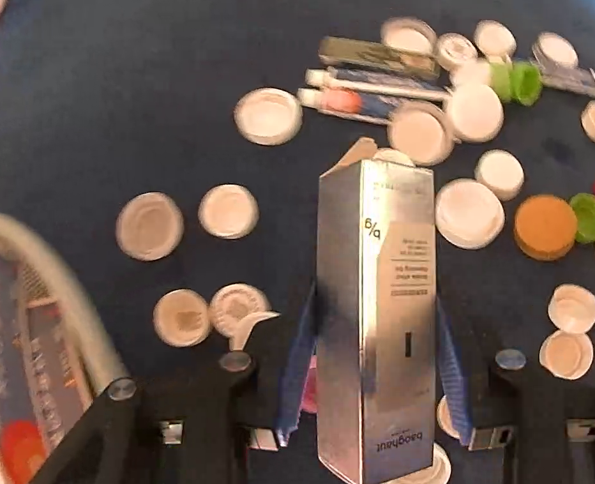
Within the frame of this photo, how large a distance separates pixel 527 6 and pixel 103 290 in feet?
1.40

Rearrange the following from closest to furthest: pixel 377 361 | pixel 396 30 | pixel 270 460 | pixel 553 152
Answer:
1. pixel 377 361
2. pixel 270 460
3. pixel 553 152
4. pixel 396 30

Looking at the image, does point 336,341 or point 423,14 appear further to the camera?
point 423,14

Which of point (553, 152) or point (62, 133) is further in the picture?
point (62, 133)

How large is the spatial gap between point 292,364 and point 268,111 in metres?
0.20

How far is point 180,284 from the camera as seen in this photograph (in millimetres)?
222

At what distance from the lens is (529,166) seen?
22.3 centimetres

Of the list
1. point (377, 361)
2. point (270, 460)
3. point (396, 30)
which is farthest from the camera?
point (396, 30)

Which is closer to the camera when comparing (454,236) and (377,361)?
(377,361)

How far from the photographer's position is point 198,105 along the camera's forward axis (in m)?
0.27

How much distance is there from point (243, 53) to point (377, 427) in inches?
10.77

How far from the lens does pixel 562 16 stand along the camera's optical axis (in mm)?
270

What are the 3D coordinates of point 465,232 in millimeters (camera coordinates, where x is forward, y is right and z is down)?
(202, 92, -4)

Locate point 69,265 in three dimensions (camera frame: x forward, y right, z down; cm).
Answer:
(23.4, -15.6, 2.1)

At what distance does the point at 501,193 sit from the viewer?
0.21m

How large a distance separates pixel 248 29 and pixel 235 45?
0.02 m

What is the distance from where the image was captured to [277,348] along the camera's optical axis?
0.296 ft

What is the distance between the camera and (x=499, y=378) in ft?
0.23

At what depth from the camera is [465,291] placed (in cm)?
20.1

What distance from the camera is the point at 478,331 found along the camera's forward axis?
0.288ft

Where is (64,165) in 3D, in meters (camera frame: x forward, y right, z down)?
(0.262, -0.183, -0.050)

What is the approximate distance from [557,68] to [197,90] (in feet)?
0.94

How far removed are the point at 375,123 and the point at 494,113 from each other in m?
0.08
